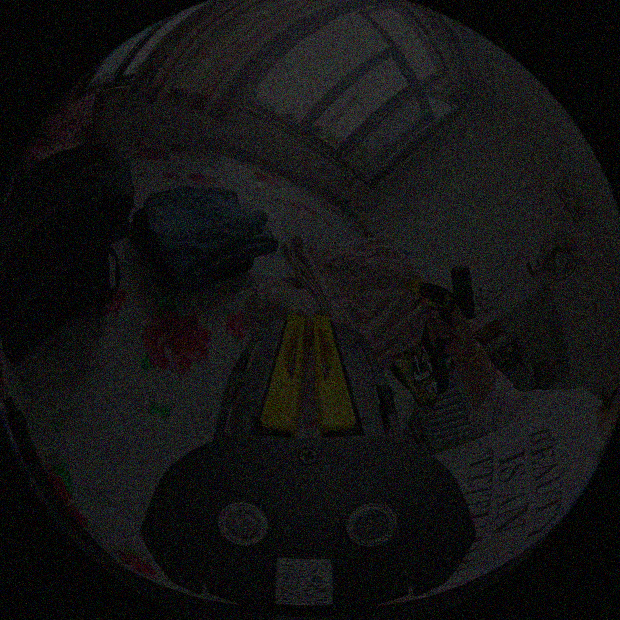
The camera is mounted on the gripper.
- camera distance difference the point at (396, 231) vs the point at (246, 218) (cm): 122.7
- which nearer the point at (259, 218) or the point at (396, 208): point at (259, 218)
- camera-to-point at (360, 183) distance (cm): 149.5
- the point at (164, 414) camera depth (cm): 20.9
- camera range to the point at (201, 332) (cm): 32.4
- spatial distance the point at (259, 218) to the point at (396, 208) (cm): 170.4
